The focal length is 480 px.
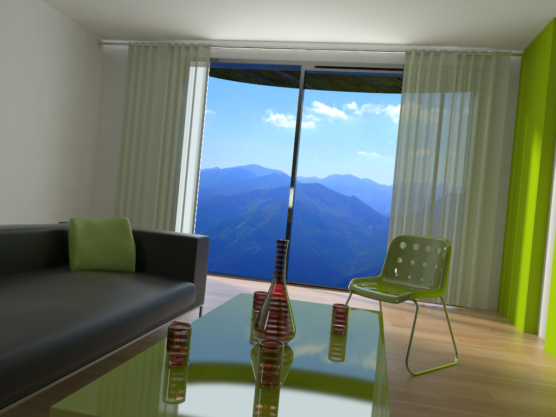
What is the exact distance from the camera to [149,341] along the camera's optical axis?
112 inches

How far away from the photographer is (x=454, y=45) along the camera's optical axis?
4843 millimetres

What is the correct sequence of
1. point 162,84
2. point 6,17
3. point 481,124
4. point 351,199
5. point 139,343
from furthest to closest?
point 351,199 > point 162,84 > point 481,124 > point 6,17 > point 139,343

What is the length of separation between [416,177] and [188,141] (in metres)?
2.53

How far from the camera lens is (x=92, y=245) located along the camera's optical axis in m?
2.92

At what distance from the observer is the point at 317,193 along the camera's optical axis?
11471 mm

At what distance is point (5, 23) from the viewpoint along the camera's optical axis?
427 centimetres

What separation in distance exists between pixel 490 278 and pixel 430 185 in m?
1.13

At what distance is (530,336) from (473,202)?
1.45 metres

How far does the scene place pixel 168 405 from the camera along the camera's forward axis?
1.22 meters

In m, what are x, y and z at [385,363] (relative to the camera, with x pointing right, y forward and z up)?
(0.38, 1.72, -0.56)

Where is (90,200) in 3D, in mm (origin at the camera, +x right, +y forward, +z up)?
(-2252, 5779, 101)

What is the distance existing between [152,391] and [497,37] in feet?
15.0

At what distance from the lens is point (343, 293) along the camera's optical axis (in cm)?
511

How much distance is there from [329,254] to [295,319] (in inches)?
364

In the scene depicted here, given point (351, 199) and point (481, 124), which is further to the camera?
point (351, 199)

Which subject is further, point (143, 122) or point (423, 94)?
point (143, 122)

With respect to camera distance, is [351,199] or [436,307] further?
[351,199]

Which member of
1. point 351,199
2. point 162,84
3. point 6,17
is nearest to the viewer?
point 6,17

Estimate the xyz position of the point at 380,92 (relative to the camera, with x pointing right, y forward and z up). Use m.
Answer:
(2.39, 11.23, 2.72)

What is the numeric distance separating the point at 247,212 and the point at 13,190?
7.19 meters

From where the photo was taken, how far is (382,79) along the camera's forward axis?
1122 centimetres

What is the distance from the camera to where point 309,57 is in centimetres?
530
